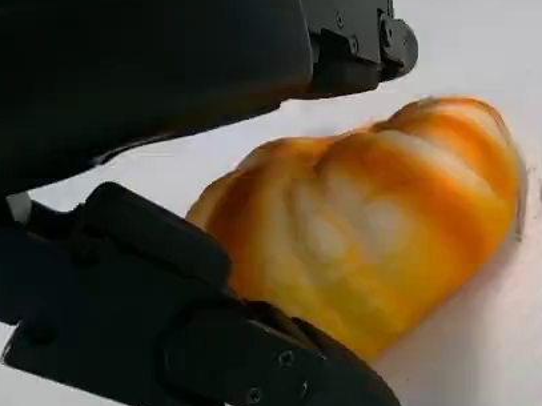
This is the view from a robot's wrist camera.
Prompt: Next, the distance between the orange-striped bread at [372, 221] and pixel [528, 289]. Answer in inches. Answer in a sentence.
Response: It comes to 1.8 inches.

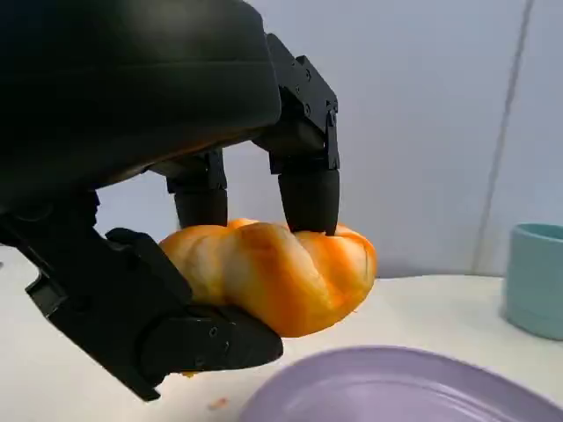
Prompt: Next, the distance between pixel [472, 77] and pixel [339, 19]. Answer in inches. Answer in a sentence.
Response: It comes to 6.3 inches.

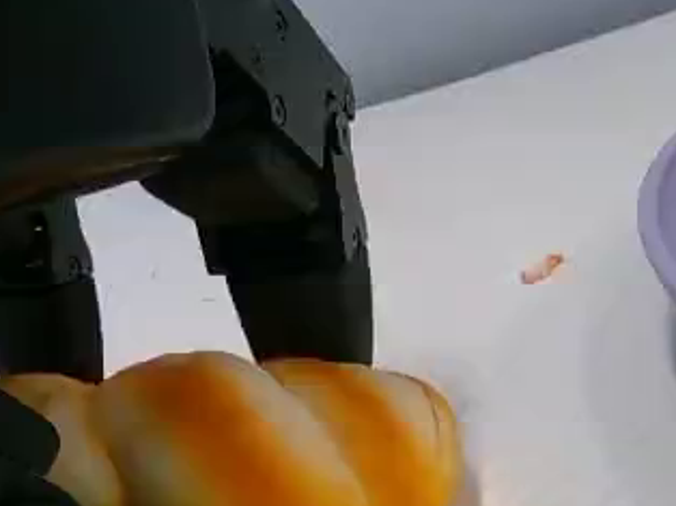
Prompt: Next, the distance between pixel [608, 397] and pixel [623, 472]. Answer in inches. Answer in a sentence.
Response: It comes to 0.9 inches.

